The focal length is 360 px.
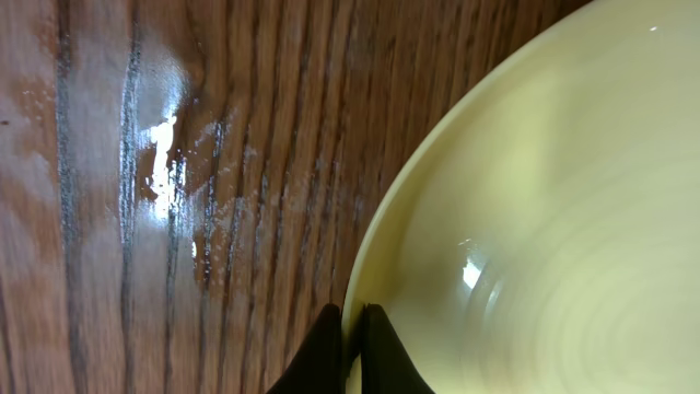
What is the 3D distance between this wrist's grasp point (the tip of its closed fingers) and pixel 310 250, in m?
0.022

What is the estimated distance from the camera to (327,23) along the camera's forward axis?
0.082m

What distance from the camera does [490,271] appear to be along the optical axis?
8.8 centimetres

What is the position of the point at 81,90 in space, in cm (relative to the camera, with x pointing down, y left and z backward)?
(-2.7, 6.6, -8.6)

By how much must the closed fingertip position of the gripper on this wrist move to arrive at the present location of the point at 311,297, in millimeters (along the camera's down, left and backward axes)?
(-6, 10, -5)

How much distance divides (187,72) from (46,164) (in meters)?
0.046

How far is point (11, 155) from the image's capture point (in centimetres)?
9.1

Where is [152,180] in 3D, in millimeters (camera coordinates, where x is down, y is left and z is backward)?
(-5, 52, -92)

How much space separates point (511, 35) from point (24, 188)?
129 millimetres

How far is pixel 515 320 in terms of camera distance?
0.298 ft

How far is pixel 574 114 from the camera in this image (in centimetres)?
7.8

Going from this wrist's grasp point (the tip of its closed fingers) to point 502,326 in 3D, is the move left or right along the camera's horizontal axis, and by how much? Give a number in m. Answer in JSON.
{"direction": "right", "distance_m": 0.040}

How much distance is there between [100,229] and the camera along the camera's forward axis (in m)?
0.096

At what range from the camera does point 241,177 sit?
0.301ft

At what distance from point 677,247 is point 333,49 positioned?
0.318 ft

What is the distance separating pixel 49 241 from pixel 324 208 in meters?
0.077

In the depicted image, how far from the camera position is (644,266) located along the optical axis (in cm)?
8.7

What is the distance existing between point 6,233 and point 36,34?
0.179 ft

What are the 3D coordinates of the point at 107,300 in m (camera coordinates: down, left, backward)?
(0.029, 0.071, -0.102)

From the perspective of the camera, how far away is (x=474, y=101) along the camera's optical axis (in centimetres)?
7.9

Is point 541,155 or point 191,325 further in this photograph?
point 191,325

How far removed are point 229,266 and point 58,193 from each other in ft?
0.159

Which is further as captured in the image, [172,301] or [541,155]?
[172,301]
